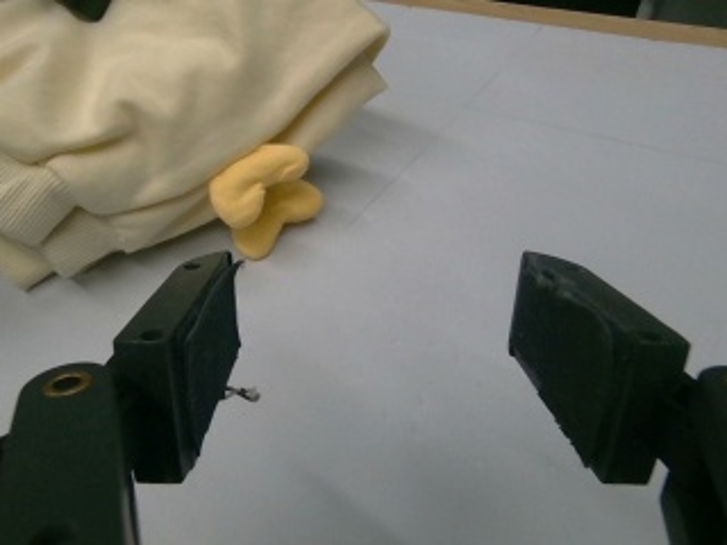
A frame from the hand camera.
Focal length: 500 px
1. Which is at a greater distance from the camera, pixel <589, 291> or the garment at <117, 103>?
The garment at <117, 103>
